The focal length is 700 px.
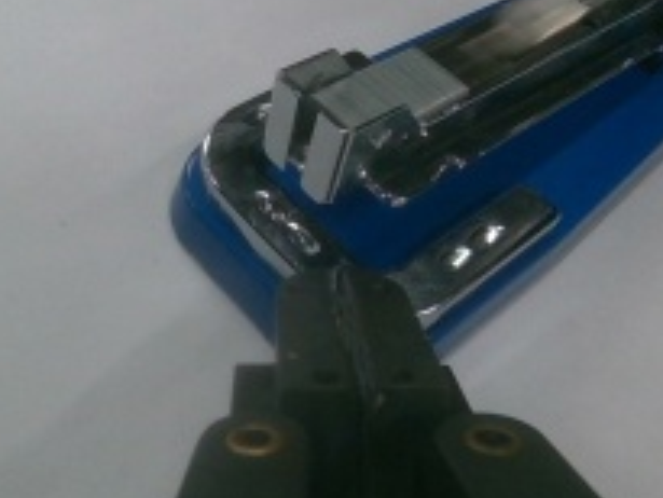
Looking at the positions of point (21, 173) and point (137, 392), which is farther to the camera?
point (21, 173)

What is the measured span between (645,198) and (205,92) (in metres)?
0.10

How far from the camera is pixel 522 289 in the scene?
0.14 meters

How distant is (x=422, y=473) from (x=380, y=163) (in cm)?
5.3

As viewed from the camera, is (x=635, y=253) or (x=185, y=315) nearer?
(x=185, y=315)

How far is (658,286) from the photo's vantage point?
0.473ft

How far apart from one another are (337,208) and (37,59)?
82 millimetres

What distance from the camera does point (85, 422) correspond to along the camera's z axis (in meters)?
0.11

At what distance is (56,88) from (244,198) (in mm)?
60

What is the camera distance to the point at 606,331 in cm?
13.5

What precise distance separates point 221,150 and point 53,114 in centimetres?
4.6

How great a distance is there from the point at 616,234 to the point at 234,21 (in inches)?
3.89

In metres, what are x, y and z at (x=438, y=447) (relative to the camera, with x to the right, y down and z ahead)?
(0.010, 0.019, 0.068)

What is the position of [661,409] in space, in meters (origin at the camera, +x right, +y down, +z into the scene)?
(0.057, 0.028, 0.127)

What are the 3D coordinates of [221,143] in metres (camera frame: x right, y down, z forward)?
(-0.019, -0.018, 0.122)

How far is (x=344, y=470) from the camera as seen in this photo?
0.245ft

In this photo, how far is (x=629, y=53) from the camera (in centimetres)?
14.9

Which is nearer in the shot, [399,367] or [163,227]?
[399,367]

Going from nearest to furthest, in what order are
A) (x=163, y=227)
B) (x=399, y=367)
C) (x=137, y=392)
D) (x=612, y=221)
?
(x=399, y=367)
(x=137, y=392)
(x=163, y=227)
(x=612, y=221)

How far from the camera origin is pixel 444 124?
0.380 feet

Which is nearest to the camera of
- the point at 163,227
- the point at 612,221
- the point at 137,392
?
the point at 137,392

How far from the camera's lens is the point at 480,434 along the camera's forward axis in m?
0.07

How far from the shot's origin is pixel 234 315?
12.2 centimetres
